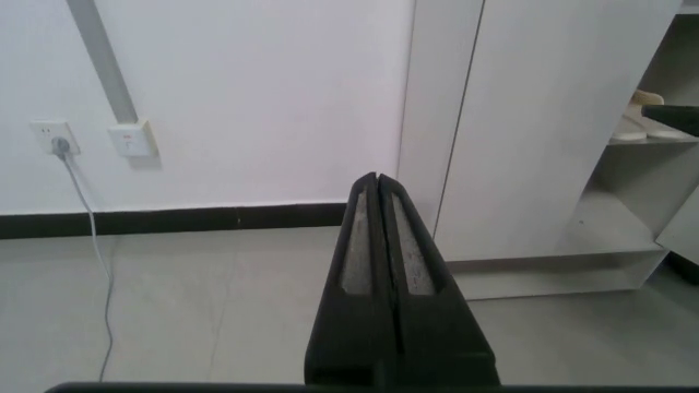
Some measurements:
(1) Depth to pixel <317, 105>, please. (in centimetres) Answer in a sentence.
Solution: Pixel <317, 105> lies at roughly 75.4 cm from the camera.
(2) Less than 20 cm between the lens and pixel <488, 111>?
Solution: nope
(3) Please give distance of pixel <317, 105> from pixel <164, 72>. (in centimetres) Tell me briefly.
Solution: Straight-line distance, pixel <317, 105> to pixel <164, 72>: 30.3 cm.
